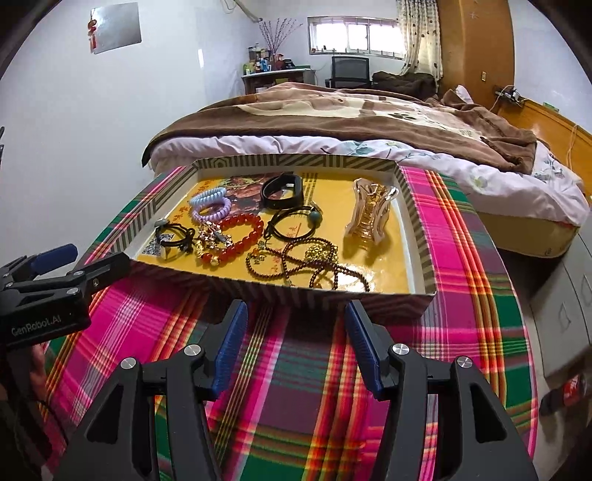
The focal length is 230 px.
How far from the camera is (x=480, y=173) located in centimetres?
47.3

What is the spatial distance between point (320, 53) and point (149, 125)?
6.876ft

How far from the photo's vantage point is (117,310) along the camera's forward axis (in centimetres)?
18.2

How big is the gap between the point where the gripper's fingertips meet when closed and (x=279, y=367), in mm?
51

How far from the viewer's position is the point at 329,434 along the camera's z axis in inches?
4.22

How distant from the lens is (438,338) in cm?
14.4

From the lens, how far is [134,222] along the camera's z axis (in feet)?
0.779

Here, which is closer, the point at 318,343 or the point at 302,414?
the point at 302,414

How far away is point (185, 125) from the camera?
70.9 cm

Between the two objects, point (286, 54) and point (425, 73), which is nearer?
point (425, 73)

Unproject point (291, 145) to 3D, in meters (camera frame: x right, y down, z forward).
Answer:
(-0.007, -0.289, 0.597)

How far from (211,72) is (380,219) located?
2.266 m

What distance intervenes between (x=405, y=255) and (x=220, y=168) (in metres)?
0.311

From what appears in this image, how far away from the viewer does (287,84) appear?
1529 mm

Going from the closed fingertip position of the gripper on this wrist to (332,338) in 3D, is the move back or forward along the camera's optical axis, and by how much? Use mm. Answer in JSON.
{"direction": "forward", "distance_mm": 28}

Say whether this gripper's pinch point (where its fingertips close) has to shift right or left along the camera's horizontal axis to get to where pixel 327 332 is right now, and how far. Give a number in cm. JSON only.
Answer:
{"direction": "right", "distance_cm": 2.4}

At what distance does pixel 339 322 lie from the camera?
0.167 m

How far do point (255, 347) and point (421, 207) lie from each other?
0.258m

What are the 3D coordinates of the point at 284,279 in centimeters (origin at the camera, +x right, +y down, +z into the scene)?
(-0.9, 2.7, 19.9)

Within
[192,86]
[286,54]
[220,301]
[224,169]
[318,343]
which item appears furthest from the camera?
[286,54]

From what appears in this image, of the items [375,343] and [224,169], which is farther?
[224,169]

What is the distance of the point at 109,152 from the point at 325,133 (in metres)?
1.267

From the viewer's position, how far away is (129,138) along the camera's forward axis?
3.437ft

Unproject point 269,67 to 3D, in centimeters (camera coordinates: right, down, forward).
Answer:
(-28.7, -209.2, 201.0)

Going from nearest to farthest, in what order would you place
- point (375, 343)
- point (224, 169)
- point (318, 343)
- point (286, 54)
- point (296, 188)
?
1. point (375, 343)
2. point (318, 343)
3. point (296, 188)
4. point (224, 169)
5. point (286, 54)

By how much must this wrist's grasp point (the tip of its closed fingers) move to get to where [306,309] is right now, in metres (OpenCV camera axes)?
(0.008, 0.012, 0.046)

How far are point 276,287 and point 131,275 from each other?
187 millimetres
